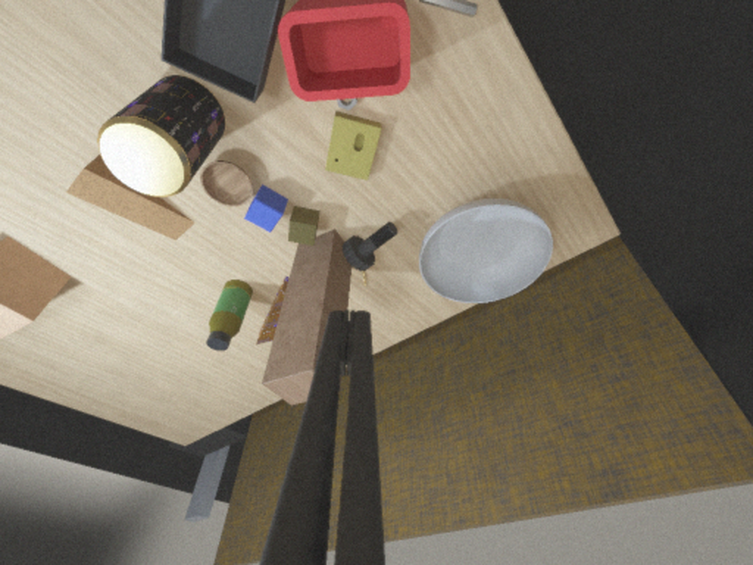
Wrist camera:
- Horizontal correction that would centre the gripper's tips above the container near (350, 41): 44mm
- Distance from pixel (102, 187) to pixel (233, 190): 144mm
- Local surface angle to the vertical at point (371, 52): 90 deg
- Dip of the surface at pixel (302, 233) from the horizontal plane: 0 deg
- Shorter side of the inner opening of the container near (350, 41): 49mm
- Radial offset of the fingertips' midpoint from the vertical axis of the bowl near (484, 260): 241mm
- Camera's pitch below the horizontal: 45 deg
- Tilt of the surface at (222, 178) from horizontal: 1 deg
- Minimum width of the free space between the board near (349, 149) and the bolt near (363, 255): 59mm
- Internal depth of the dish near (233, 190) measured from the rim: 13mm
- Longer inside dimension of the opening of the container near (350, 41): 87mm
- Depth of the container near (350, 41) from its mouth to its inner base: 53mm
